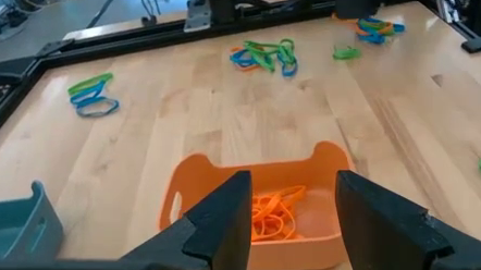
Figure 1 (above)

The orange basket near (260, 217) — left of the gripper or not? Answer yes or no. yes
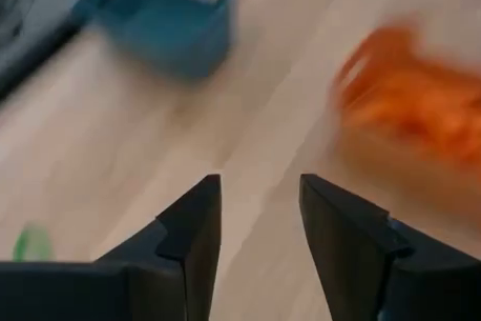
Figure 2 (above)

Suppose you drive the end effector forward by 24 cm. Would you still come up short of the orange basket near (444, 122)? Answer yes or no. no
